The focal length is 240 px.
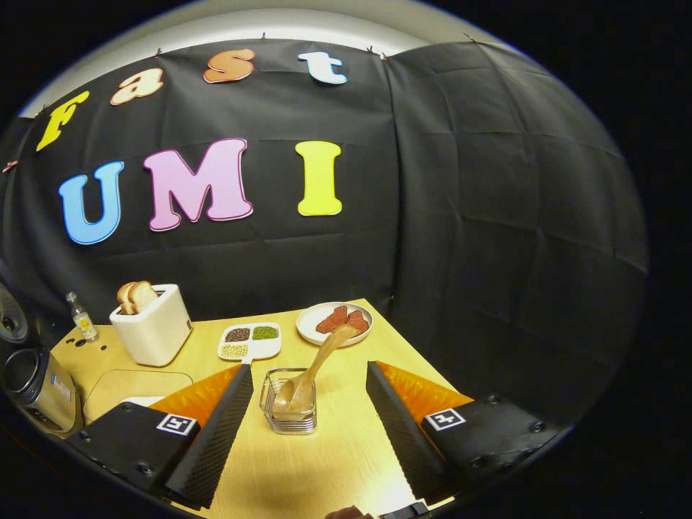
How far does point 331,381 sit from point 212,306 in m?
0.523

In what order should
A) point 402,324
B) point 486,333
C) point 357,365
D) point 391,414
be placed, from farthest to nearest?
point 402,324
point 486,333
point 357,365
point 391,414

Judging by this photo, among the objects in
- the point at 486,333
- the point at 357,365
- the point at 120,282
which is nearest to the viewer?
the point at 357,365

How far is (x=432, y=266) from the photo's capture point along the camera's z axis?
88.7cm

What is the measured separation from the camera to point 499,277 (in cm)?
67.9

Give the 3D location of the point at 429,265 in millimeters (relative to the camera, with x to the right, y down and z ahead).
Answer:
(342, 26, 893)

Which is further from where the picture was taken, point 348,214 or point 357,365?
point 348,214

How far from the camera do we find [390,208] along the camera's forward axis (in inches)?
36.49

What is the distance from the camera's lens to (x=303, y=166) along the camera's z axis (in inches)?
28.49

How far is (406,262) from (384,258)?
0.317ft

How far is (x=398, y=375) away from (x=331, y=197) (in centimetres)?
75.6

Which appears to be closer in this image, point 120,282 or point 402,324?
point 120,282

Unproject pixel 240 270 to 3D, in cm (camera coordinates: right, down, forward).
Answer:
(-34.2, 4.1, 69.6)

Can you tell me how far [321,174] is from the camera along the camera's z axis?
2.493 feet

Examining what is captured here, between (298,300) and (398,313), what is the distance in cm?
47.8

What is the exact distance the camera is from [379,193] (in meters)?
0.887

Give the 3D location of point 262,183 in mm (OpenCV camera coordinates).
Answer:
(-260, -281, 670)

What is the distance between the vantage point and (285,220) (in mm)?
734

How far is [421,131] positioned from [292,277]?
0.859m

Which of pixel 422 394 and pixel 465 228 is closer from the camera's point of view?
pixel 422 394

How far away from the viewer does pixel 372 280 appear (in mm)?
963

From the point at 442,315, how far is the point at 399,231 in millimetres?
434

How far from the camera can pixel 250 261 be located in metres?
0.706
